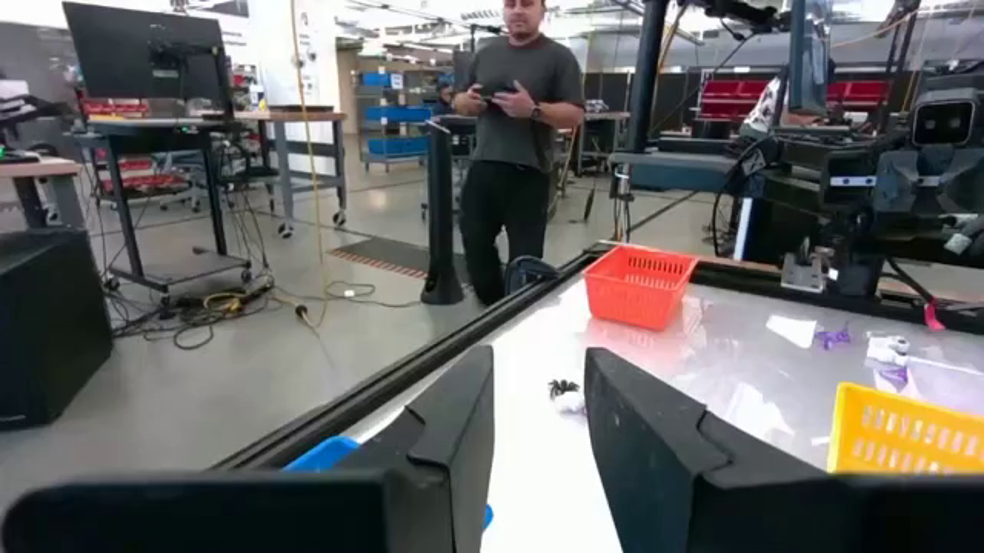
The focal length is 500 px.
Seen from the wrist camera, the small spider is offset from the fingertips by 47 mm right.
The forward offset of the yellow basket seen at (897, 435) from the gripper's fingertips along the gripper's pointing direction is 202 mm.
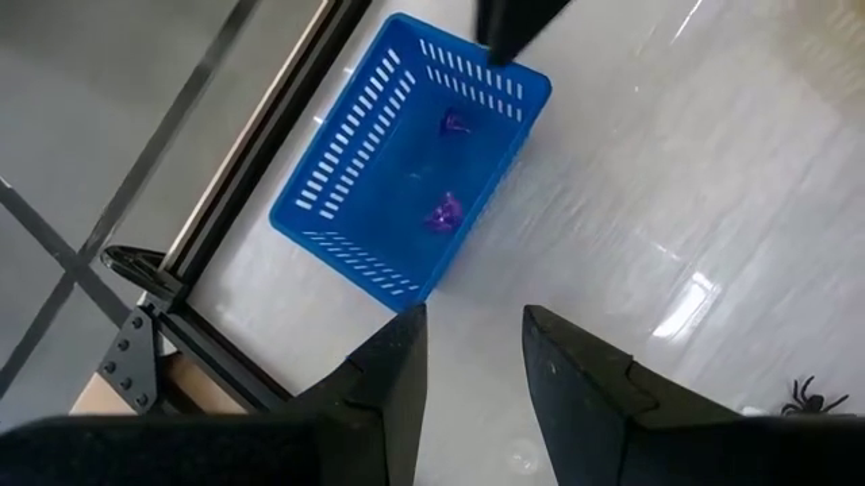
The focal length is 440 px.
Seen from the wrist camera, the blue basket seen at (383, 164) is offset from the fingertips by 49 mm left.
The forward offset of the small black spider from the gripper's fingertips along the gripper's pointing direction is 93 mm.
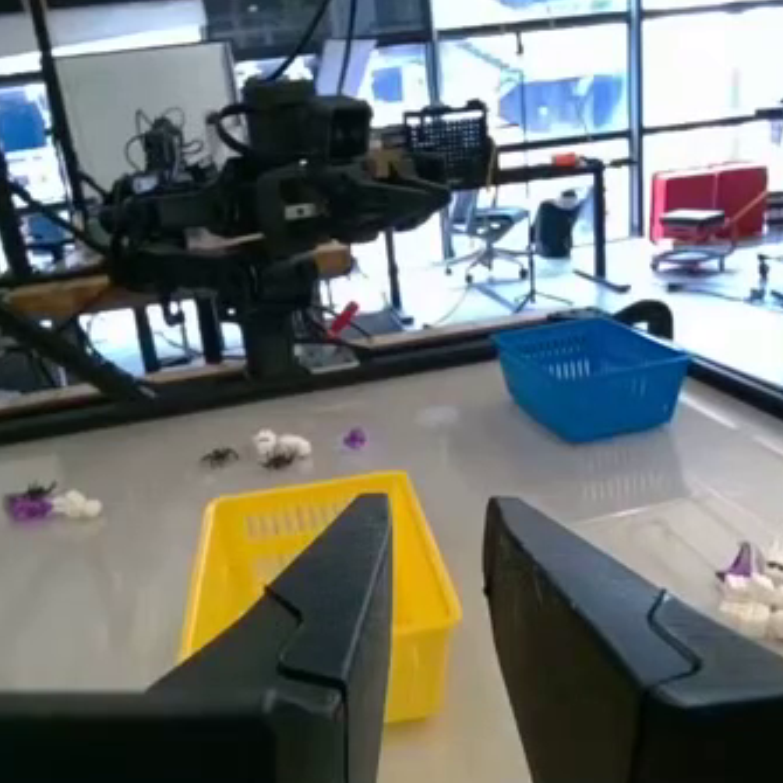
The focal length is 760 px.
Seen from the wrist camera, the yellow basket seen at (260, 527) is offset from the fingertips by 81 mm left.
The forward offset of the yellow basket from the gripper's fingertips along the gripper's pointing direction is 278 mm.
